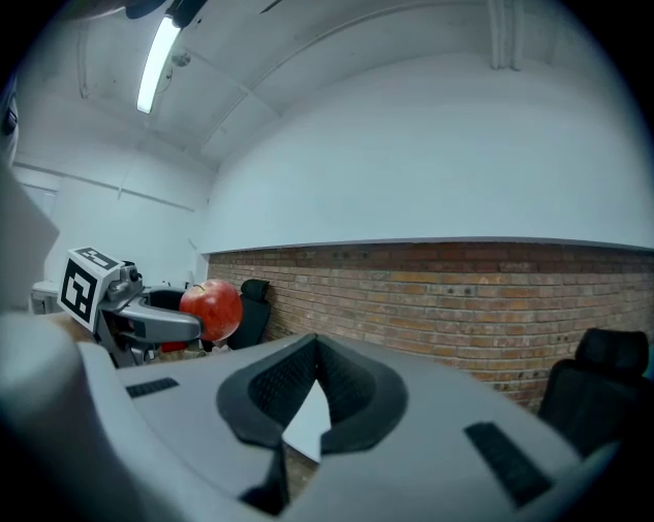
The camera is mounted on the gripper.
What depth does the camera see the red apple near (212, 308) at? (Unit: mm) Digits only.
151
Depth estimate for the point at (255, 326), please. (Unit: mm) Digits only.
1011
depth check: the point at (346, 333) vs the point at (439, 256), which is farther
point at (346, 333)
The point at (383, 202) is how far from the camera? (Unit: mm) Digits only.
705
How far does the red apple near (212, 308) sit from the point at (346, 333)? (Unit: mm) Digits only.
832
How far would I have to move to get from the point at (404, 142) to the point at (253, 317) in a straight line? (Unit: mm) Digits only.
1473
